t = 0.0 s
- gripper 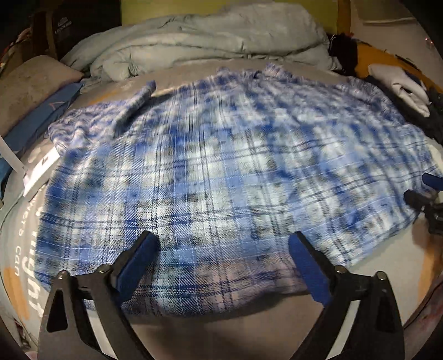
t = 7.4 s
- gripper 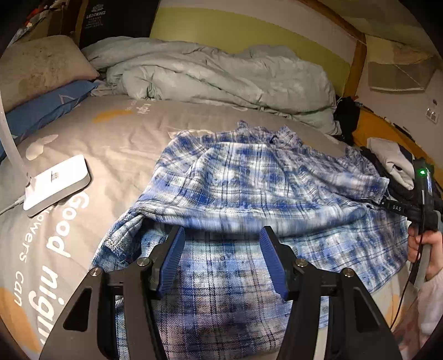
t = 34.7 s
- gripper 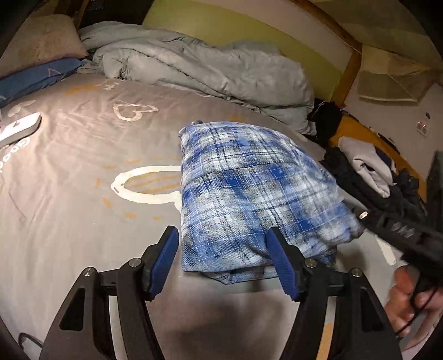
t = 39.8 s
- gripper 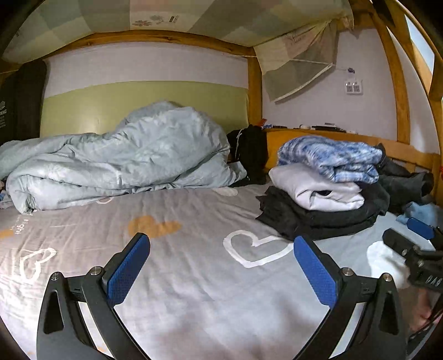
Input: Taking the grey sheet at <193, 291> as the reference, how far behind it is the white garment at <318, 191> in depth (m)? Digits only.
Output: 0.095
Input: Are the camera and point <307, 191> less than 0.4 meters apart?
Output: yes
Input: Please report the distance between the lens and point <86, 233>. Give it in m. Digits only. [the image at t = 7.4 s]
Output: 0.143
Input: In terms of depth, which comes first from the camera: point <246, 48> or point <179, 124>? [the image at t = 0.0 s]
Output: point <179, 124>
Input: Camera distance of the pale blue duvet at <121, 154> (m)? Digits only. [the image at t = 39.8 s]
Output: 0.574
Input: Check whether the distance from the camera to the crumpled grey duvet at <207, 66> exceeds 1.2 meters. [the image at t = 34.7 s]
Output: no
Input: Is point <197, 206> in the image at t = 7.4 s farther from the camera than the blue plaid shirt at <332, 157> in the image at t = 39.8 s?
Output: no
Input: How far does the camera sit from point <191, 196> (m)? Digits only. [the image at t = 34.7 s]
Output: 0.144
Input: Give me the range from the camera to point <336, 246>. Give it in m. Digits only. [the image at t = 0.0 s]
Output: 0.102
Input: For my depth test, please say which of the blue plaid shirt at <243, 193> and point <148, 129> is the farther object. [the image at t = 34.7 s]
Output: point <148, 129>
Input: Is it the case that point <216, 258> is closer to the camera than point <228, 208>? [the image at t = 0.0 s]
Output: yes
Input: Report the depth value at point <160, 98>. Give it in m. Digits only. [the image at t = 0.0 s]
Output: 0.290
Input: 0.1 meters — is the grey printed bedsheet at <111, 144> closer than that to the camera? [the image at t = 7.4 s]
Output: no
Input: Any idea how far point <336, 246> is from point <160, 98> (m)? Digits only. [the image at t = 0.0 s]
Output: 0.353
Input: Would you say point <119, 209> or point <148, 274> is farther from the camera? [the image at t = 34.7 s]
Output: point <119, 209>
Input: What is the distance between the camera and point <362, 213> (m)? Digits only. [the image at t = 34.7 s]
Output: 0.132
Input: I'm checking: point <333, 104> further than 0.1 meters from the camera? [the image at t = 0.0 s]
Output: yes
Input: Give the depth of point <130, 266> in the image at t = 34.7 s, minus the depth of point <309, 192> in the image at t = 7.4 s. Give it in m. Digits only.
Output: -0.215
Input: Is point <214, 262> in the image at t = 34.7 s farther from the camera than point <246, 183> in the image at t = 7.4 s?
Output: no
